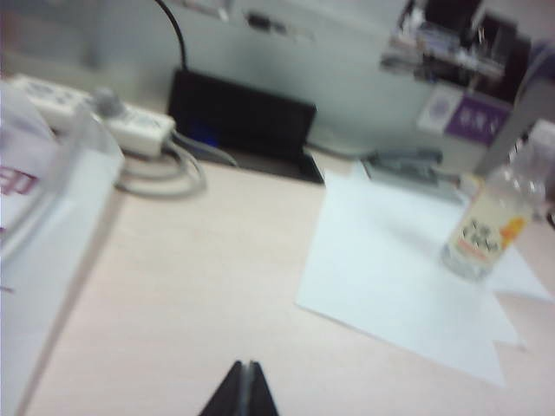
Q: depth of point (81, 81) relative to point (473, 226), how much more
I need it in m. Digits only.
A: 0.123
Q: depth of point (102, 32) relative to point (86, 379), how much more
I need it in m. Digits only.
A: 0.311
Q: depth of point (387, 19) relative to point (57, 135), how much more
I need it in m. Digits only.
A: 0.279
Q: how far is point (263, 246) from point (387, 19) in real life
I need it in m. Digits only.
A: 0.554
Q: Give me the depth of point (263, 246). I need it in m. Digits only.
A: 0.423
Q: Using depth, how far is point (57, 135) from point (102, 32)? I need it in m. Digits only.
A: 0.193
